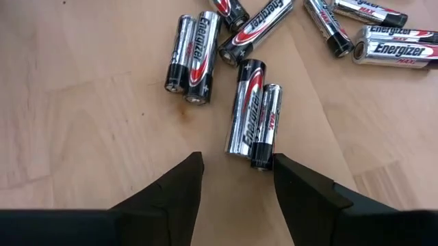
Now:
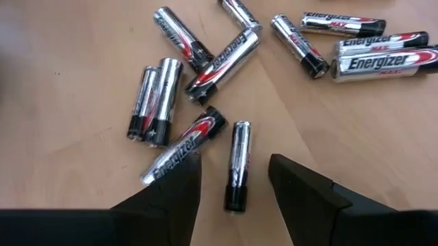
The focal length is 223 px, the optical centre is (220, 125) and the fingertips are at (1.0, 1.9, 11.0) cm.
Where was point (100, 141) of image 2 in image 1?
[115, 84]
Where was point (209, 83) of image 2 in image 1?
[247, 43]
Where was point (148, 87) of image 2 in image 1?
[186, 37]
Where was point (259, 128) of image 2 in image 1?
[285, 94]
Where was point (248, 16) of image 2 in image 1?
out of view
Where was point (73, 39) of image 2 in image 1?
out of view
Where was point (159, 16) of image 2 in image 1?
out of view
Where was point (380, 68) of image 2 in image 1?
[400, 56]
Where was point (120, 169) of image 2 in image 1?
[141, 115]
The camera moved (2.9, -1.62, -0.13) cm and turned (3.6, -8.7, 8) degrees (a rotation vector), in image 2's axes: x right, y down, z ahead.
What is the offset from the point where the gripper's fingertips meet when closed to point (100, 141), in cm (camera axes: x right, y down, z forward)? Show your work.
Same point in image 1: (115, 84)
Lens distortion: small
With the camera's turn undone = (115, 84) rotated by (-3.6, 8.7, -8) degrees = (151, 112)
Parallax in x = 151 - 100 = 51 px
Pixels from centre = 151 - 220 = -69 px
Depth = (focal length * move right - pixels from centre * move ahead) / parallax = (223 * 2.9 - (-69) * (-0.13)) / 51 = (646.7 - 8.97) / 51 = 637.73 / 51 = 12.5 cm
Right of the camera = (x - centre x) * depth / focal length = (100 - 220) * 12.5 / 223 = -6.7 cm
Down from the camera = (y - centre y) * depth / focal length = (141 - 125) * 12.5 / 223 = 0.9 cm
From the fingertips = (right, down, depth) - fingertips = (-6.7, 0.9, 12.5) - (1.0, 1.9, 11.0) = (-7.7, -1.0, 1.5) cm
Would the fingertips close on that exact spot? no
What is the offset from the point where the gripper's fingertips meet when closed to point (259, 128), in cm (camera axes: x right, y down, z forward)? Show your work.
Same point in image 1: (285, 94)
Lens distortion: small
With the camera's turn undone = (285, 94) rotated by (-3.6, 8.7, -8) degrees = (319, 95)
Parallax in x = 319 - 259 = 60 px
Pixels from centre = 319 - 220 = 99 px
Depth = (focal length * move right - pixels from centre * move ahead) / parallax = (223 * 2.9 - 99 * (-0.13)) / 60 = (646.7 - (-12.87)) / 60 = 659.57 / 60 = 11.0 cm
Right of the camera = (x - centre x) * depth / focal length = (259 - 220) * 11.0 / 223 = 1.9 cm
Down from the camera = (y - centre y) * depth / focal length = (128 - 125) * 11.0 / 223 = 0.1 cm
From the fingertips = (right, down, depth) - fingertips = (1.9, 0.1, 11.0) - (1.0, 1.9, 11.0) = (0.9, -1.8, 0.0) cm
Would the fingertips close on that exact spot? maybe
